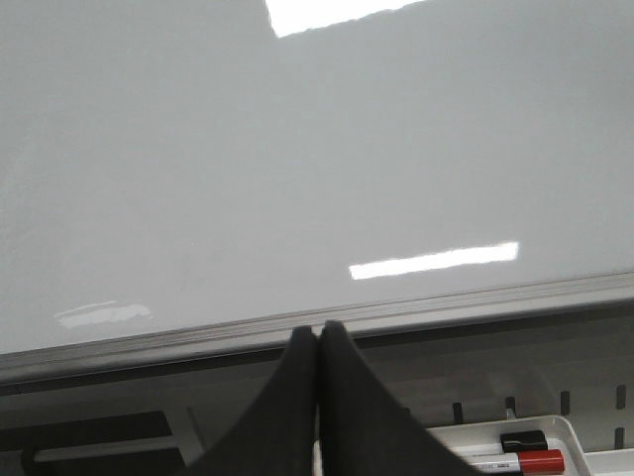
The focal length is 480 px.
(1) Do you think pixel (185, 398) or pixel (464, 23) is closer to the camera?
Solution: pixel (464, 23)
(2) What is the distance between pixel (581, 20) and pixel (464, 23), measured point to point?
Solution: roughly 7.0 centimeters
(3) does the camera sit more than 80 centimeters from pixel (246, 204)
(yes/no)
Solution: no
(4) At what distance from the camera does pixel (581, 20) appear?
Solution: roughly 30.5 centimeters
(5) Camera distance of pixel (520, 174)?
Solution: roughly 30.3 centimeters
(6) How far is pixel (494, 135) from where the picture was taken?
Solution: roughly 30.8 centimeters
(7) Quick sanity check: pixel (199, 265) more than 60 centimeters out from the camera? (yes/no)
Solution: no
